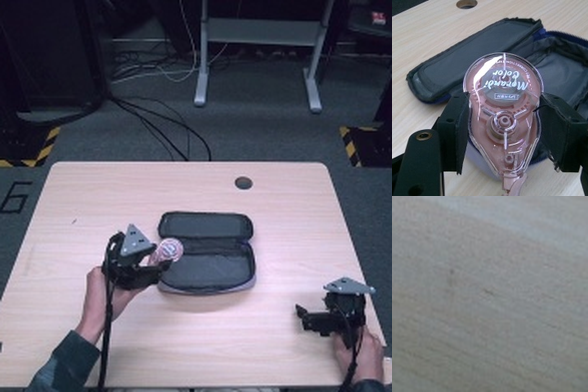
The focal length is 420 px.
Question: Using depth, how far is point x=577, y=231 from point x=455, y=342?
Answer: about 44 millimeters

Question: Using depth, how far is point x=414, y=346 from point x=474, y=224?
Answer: about 36 millimeters

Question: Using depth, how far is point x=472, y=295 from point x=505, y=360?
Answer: about 17 millimeters

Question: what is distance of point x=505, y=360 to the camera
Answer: about 101 millimeters

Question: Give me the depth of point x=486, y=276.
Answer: about 107 millimeters

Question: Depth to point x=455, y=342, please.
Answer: about 101 millimeters

